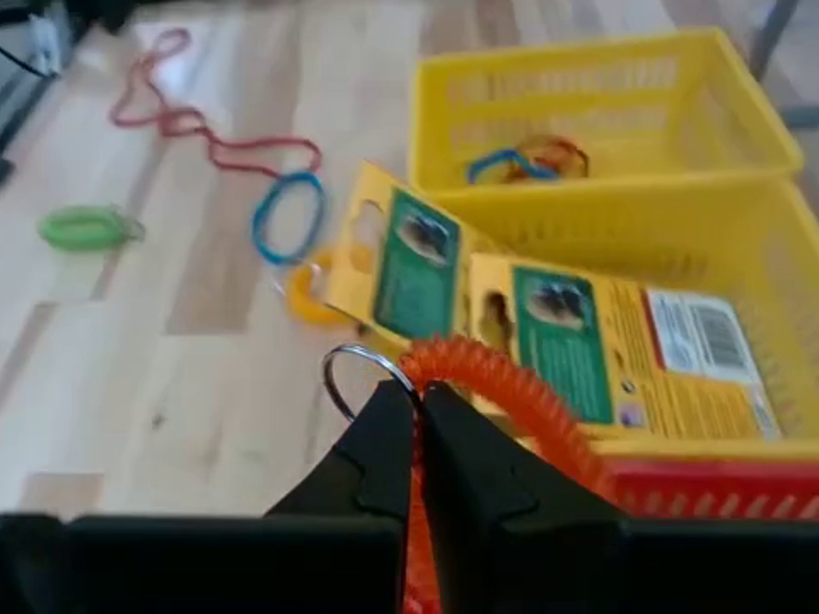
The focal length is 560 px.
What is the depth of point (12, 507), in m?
0.244
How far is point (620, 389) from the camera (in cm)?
19.5
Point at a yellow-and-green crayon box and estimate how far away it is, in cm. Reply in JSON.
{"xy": [637, 348], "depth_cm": 20.7}
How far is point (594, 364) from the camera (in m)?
0.199
